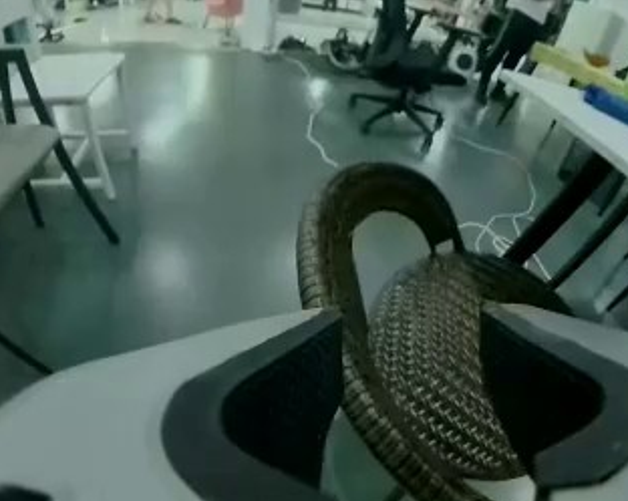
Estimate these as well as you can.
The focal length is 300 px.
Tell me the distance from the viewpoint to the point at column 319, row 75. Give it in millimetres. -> 2127
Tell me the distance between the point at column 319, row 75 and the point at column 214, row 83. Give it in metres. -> 0.798
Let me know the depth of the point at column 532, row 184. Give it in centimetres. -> 142.4
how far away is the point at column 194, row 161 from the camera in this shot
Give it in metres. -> 1.307
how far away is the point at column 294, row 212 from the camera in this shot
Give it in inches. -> 46.2
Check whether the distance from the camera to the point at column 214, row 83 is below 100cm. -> no
